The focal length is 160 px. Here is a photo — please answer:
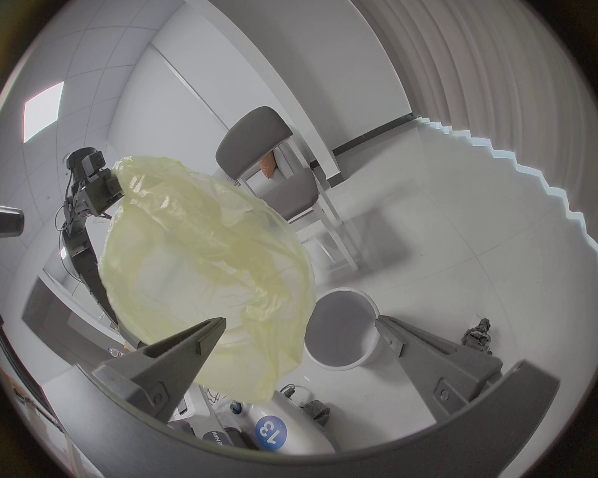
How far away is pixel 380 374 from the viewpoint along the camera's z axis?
1.324ft

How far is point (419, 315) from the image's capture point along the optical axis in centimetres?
45.5

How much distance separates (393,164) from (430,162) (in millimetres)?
292

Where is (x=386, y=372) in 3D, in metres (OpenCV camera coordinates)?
(0.287, 0.440, 0.397)

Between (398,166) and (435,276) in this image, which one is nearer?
(435,276)

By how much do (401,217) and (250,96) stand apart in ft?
6.380

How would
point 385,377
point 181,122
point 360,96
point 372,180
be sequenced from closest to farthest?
1. point 385,377
2. point 372,180
3. point 360,96
4. point 181,122

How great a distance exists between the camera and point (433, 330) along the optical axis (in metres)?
0.395

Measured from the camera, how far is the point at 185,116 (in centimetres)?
151.6

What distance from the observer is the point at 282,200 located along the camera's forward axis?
0.605 m

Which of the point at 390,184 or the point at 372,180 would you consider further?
the point at 372,180

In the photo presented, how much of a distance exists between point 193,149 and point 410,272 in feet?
8.859

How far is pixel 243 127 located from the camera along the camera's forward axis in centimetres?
63.5

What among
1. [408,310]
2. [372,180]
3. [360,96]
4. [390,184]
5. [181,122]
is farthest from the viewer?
[181,122]

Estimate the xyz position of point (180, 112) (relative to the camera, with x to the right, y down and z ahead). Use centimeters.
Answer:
(-157.5, -168.6, 147.1)

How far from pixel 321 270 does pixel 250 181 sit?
1220mm

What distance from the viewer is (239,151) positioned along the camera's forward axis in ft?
2.291

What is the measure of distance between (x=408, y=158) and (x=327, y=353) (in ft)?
4.567

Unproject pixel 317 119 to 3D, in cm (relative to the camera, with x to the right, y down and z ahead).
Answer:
(20.8, -136.2, 156.5)

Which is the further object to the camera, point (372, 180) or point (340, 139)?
point (340, 139)

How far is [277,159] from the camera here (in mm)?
1233

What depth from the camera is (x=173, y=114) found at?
4.857 ft

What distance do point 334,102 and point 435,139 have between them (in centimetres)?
109.9
